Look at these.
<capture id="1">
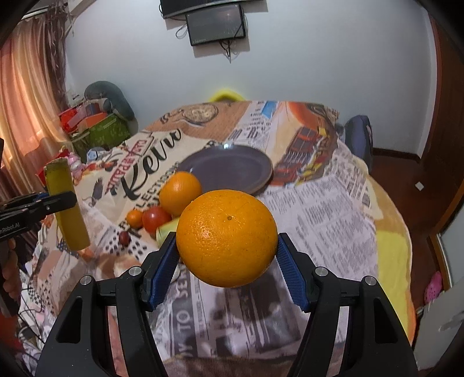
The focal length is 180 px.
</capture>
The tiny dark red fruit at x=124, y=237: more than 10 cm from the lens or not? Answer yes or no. yes
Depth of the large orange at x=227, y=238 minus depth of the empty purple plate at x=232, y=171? -27.3 cm
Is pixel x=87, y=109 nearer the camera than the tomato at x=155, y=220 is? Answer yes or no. no
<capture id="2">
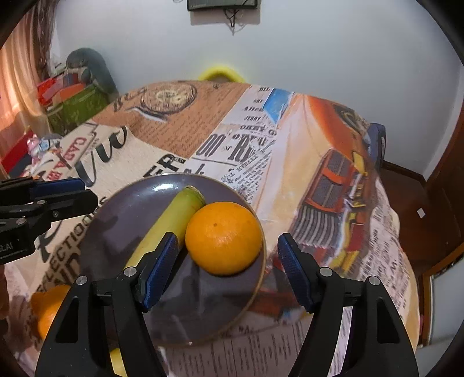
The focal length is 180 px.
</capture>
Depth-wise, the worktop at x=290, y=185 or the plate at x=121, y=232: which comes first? the plate
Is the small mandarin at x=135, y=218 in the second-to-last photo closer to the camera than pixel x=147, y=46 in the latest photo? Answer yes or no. yes
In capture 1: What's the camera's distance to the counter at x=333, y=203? 25.8 cm
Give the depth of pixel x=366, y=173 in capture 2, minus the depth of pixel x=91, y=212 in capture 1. -6.8 cm
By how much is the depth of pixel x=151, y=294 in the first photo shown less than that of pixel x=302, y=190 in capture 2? 14.6 cm
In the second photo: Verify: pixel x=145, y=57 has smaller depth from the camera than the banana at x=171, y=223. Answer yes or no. no
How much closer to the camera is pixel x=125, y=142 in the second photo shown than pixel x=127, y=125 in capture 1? 123.6 cm
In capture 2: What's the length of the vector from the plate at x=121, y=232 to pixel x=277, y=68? 112.9 cm
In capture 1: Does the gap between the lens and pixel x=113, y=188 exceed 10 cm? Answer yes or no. yes
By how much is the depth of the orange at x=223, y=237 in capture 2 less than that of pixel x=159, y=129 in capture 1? 42.7 cm
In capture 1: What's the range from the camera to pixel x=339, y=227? 22.8 cm
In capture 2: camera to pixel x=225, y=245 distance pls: 13.1 cm
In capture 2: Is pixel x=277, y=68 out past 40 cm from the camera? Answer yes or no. yes
